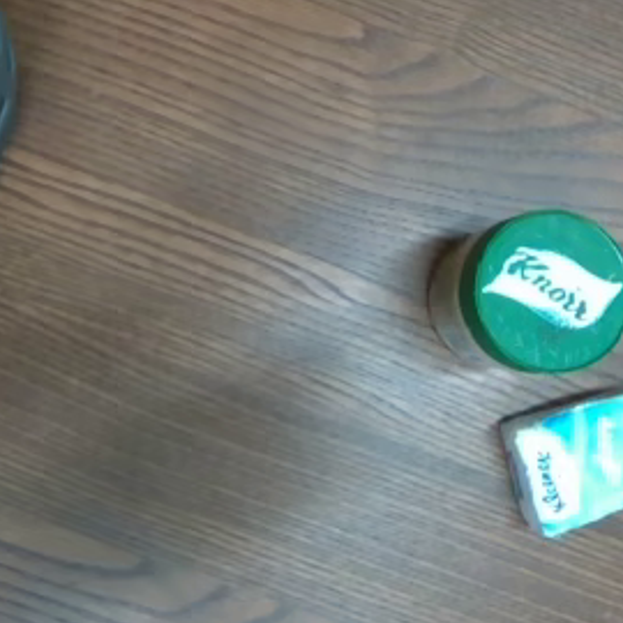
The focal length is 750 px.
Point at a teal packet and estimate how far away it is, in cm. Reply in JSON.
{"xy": [594, 455], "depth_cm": 35.0}
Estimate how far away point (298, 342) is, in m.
0.369
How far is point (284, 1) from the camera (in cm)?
38.2
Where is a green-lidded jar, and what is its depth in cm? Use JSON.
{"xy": [531, 294], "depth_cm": 29.4}
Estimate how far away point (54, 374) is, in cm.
35.7
